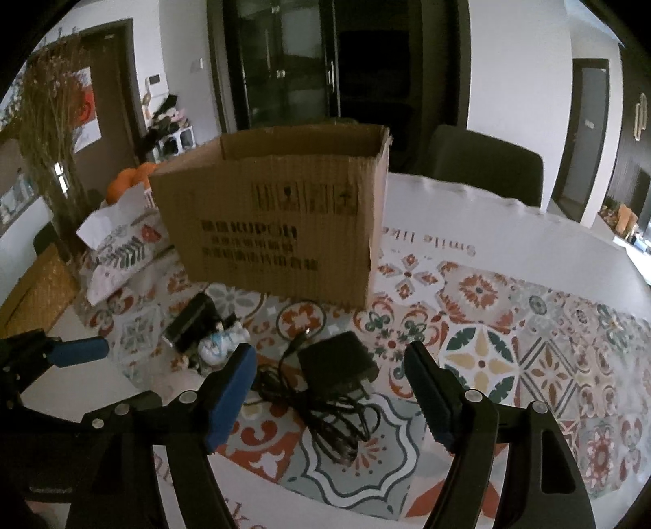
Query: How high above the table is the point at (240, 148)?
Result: about 5.0 in
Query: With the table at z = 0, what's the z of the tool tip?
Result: about 3.2 in
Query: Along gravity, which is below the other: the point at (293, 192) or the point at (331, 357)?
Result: the point at (331, 357)
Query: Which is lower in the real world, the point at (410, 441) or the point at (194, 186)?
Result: the point at (410, 441)
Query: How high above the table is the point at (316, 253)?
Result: about 2.7 in
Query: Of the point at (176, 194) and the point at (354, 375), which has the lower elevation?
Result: the point at (354, 375)
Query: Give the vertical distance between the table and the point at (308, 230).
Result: about 3.6 in
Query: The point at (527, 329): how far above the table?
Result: about 0.0 in
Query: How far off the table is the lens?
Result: about 7.8 in
